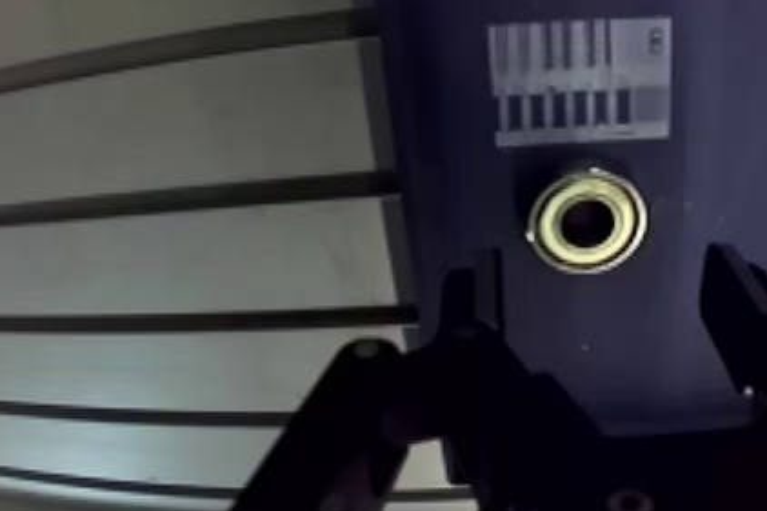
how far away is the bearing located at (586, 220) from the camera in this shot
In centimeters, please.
Approx. 20.3 cm
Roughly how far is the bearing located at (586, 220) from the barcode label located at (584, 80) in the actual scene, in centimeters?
Approx. 4.2 cm
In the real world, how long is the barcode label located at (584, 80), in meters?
Approx. 0.050 m
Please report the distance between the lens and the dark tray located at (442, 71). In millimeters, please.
Approx. 187 mm
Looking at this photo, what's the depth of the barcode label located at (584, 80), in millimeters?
Approx. 189 mm
